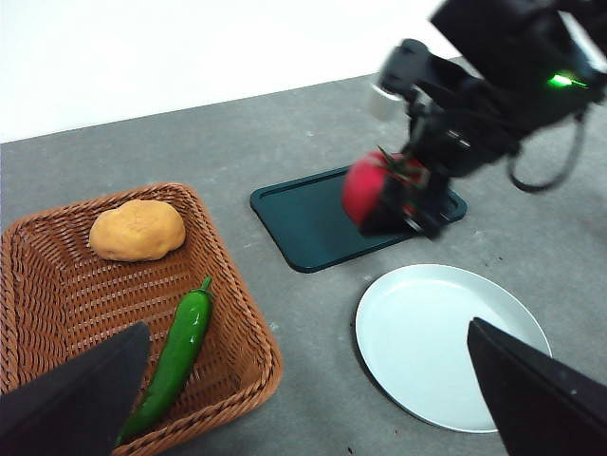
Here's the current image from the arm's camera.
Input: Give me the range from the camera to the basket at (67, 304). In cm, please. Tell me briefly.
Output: From the viewpoint of this photo, the basket at (67, 304) is 43.4 cm away.
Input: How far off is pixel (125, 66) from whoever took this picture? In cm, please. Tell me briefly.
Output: From where the picture was taken, pixel (125, 66) is about 68.3 cm away.
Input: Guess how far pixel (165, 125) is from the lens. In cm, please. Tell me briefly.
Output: From where the picture was taken, pixel (165, 125) is about 72.4 cm away.
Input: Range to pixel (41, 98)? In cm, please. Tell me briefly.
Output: The estimated depth of pixel (41, 98) from the camera is 65.4 cm.
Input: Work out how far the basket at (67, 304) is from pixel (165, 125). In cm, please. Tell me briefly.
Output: The Euclidean distance from the basket at (67, 304) to pixel (165, 125) measures 38.1 cm.
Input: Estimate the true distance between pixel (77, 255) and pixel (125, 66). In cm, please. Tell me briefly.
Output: The distance of pixel (77, 255) from pixel (125, 66) is about 35.2 cm.
